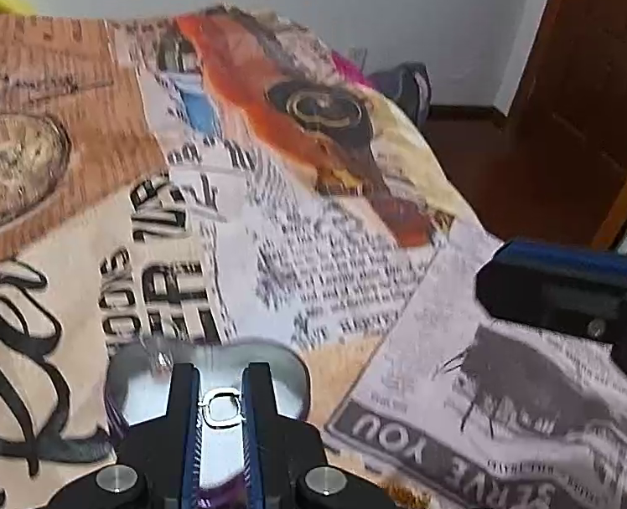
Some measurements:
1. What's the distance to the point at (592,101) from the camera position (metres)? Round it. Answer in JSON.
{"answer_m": 1.79}
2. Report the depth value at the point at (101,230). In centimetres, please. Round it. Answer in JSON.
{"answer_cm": 34}
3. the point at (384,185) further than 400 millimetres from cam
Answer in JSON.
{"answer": true}
